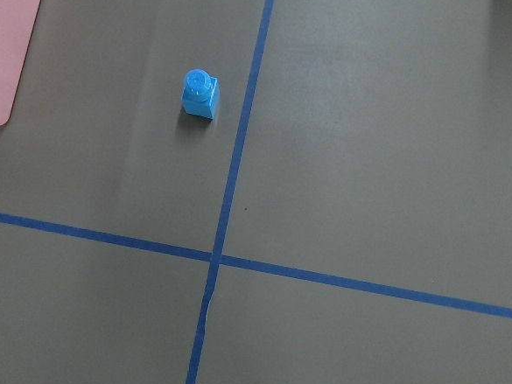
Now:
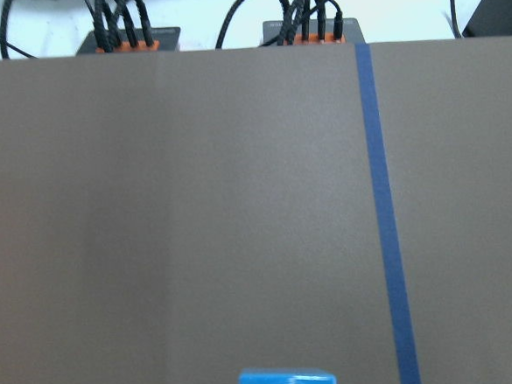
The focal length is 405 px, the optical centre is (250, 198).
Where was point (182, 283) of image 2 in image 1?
[160, 29]
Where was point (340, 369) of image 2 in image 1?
[222, 79]
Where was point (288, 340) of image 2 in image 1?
[203, 63]
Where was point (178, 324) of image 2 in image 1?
[155, 46]
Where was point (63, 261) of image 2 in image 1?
[105, 7]
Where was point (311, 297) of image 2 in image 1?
[218, 48]
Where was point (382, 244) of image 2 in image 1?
[259, 31]
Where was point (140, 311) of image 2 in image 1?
[138, 37]
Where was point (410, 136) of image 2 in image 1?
out of view
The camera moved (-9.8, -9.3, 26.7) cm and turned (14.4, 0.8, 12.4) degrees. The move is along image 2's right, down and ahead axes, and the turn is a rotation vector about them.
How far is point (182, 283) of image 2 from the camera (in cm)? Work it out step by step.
In image 1: (160, 29)
Lens distortion: small
Corrected for the turn = (160, 29) rotated by (-14.4, -0.8, -12.4) degrees = (138, 160)
Disparity in y = 160 - 283 = -123 px
Pixels from centre = 160 - 198 = -38 px
Depth = (focal length * move down - pixels from centre * move ahead) / disparity = (405 * (-9.3) - (-38) * 26.7) / (-123) = (-3766.5 - (-1014.6)) / (-123) = -2751.9 / (-123) = 22.4 cm
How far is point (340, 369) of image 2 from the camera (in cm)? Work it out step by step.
In image 1: (222, 79)
Lens distortion: small
Corrected for the turn = (222, 79) rotated by (-14.4, -0.8, -12.4) degrees = (204, 192)
Disparity in y = 192 - 369 = -177 px
Pixels from centre = 192 - 198 = -6 px
Depth = (focal length * move down - pixels from centre * move ahead) / disparity = (405 * (-9.3) - (-6) * 26.7) / (-177) = (-3766.5 - (-160.2)) / (-177) = -3606.3 / (-177) = 20.4 cm
